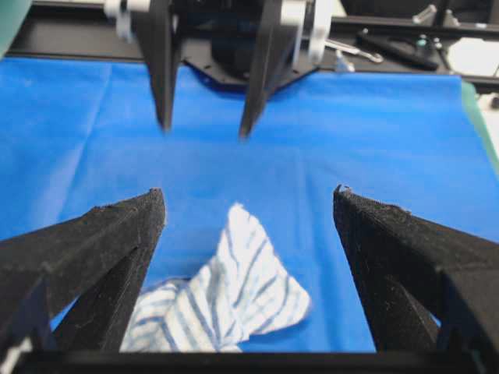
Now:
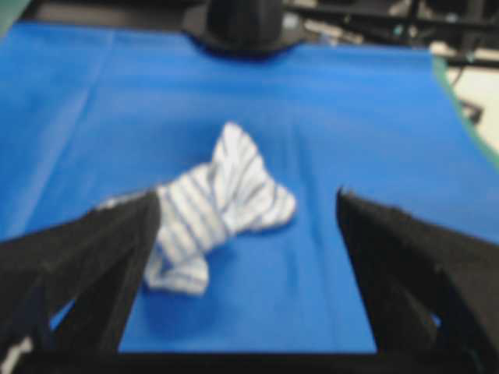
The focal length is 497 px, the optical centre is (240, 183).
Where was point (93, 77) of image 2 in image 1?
[88, 128]
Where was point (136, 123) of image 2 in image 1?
[134, 190]
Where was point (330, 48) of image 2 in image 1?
[348, 75]
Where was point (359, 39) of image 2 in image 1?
[378, 56]
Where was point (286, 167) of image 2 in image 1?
[299, 244]
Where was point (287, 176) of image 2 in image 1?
[300, 257]
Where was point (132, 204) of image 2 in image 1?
on the gripper
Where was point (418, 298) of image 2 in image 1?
on the gripper
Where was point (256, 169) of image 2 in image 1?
[266, 259]
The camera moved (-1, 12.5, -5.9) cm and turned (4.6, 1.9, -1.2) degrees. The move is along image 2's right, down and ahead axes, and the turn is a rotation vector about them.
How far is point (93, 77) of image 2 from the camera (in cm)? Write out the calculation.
Same point in image 1: (88, 128)
Lens distortion: small
With the camera's turn undone = (88, 128) rotated by (-4.6, -1.9, 1.2) degrees = (72, 164)
Parallax in y = 164 - 77 = 87 px
Pixels from centre = 164 - 183 = -19 px
Depth = (focal length * move down - pixels from centre * move ahead) / parallax = (497 * 12.5 - (-19) * (-5.9)) / 87 = (6212.5 - 112.1) / 87 = 6100.4 / 87 = 70.1 cm
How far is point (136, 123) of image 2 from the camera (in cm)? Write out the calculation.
Same point in image 1: (134, 190)
Lens distortion: small
With the camera's turn undone = (134, 190) rotated by (-4.6, -1.9, 1.2) degrees = (116, 228)
Parallax in y = 228 - 123 = 105 px
Pixels from centre = 228 - 183 = 45 px
Depth = (focal length * move down - pixels from centre * move ahead) / parallax = (497 * 12.5 - 45 * (-5.9)) / 105 = (6212.5 - (-265.5)) / 105 = 6478 / 105 = 61.7 cm
